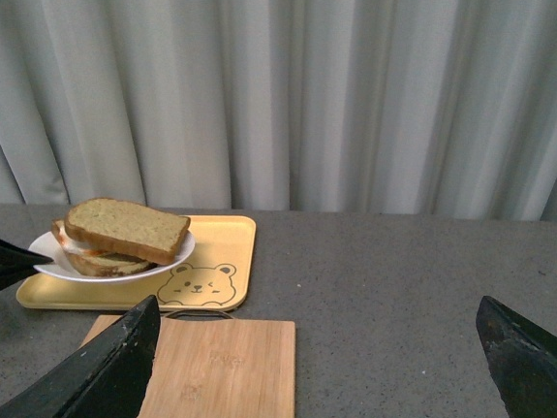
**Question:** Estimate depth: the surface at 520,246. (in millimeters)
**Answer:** Its depth is about 627 mm.

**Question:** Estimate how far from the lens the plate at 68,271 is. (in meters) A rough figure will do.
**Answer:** 0.48 m.

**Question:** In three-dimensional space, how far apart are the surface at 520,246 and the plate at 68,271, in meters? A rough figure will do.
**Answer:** 0.68 m

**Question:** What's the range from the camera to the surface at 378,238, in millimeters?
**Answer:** 652 mm from the camera.

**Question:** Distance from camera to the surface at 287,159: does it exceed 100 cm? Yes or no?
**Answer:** No.

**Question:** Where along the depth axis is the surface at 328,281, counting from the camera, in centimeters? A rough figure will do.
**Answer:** That's 54 cm.

